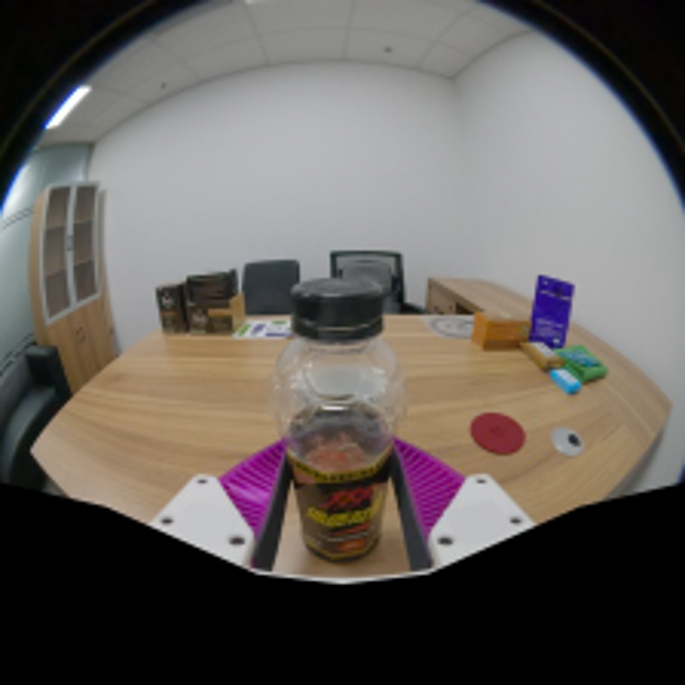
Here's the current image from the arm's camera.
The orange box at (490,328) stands 7.5 centimeters high.
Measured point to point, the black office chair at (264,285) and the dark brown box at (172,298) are 97.0 centimeters apart.
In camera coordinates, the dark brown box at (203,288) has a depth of 62.6 centimeters.
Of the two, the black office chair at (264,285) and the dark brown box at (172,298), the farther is the black office chair.
